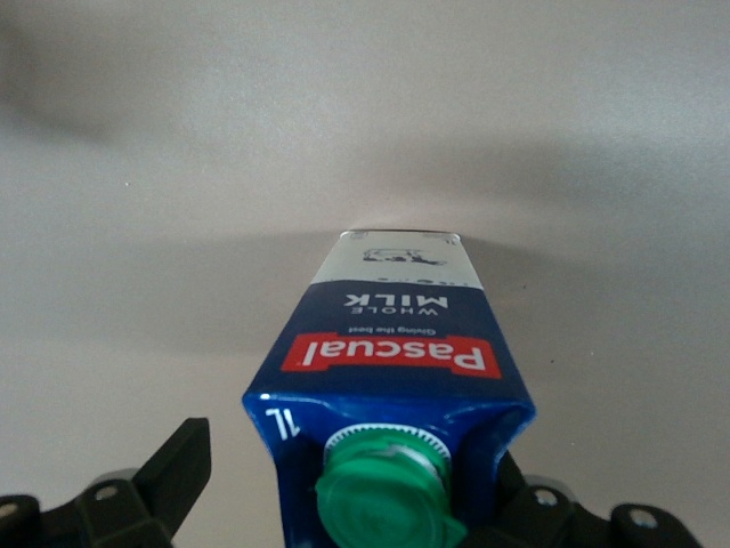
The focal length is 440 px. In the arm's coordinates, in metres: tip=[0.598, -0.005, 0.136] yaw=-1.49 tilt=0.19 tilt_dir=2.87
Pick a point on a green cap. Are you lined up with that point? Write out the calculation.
Green cap: at (383, 488)
Spot straight below the gripper: (366, 315)
Gap right in the picture ≈ 0.019 m
Gap up in the picture ≈ 0.031 m (measured in the arm's xy plane; from this camera angle, the point appears below the landing spot)
Picture right, in the arm's axes = (cos(yaw), sin(yaw)) = (cos(-1.49), sin(-1.49)) = (0.081, -0.997)
Picture up, in the arm's axes = (-sin(yaw), cos(yaw)) = (0.997, 0.081)
Move = gap right × picture right + gap up × picture up = 0.019 × (0.081, -0.997) + 0.031 × (0.997, 0.081) = (0.032, -0.016) m
Goal = tip + move = (0.598, -0.005) + (0.032, -0.016) = (0.630, -0.021) m
Distance to move = √(0.032² + (-0.016)²) = 0.036 m
Lined up (within 0.02 m)? 0.036 ≥ 0.02, so no
